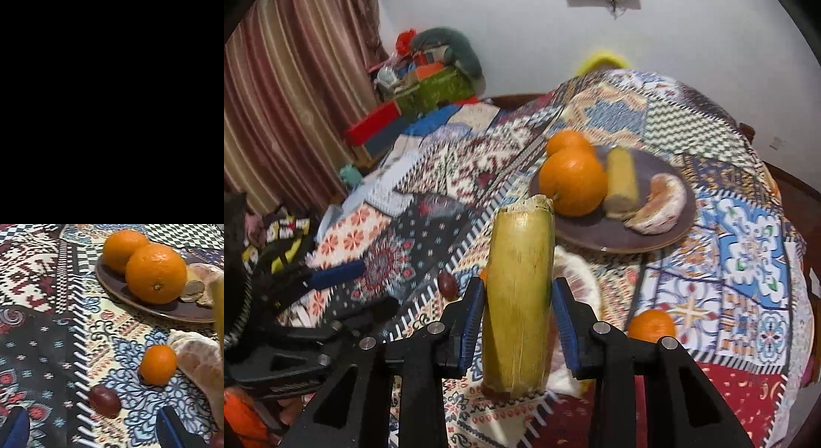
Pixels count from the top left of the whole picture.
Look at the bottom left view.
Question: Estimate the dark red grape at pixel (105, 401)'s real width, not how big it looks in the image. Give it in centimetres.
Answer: 2.7cm.

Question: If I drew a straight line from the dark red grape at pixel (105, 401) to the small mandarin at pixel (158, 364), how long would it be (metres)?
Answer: 0.054m.

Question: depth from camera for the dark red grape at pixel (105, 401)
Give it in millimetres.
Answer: 177mm.

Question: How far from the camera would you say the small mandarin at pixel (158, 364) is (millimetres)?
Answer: 195mm.

